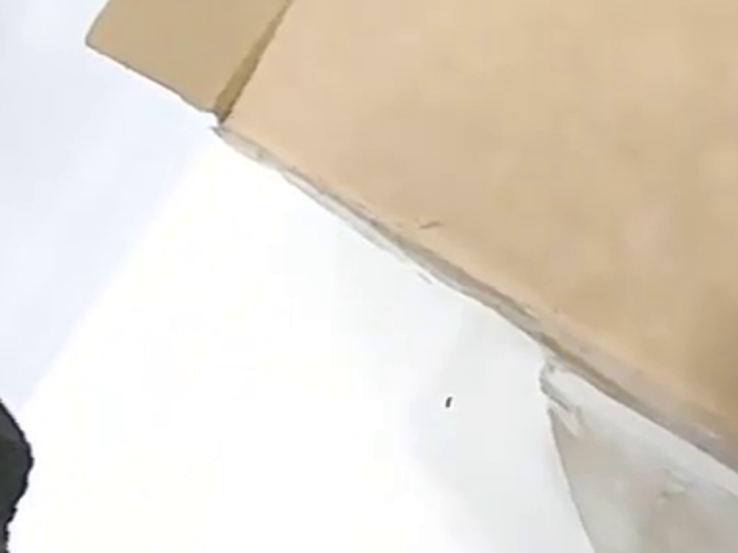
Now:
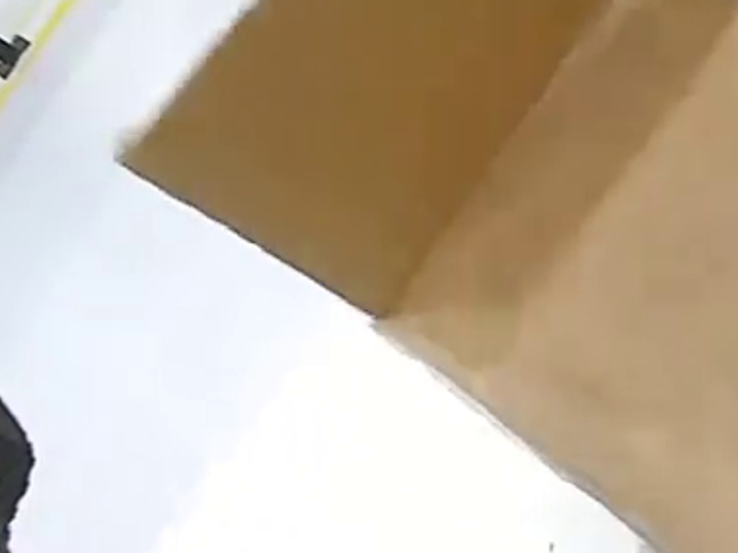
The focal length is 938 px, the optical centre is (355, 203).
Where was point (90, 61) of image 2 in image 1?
out of view
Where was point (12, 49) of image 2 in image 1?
out of view
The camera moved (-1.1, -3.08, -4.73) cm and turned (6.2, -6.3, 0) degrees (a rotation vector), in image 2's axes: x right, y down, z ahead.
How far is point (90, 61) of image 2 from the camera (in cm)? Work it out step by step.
Match in image 1: out of view, so can't triangulate
Depth by eye ≈ 246.2 cm
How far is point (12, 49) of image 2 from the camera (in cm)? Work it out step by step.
Match in image 1: out of view, so can't triangulate
Depth by eye ≈ 280.0 cm
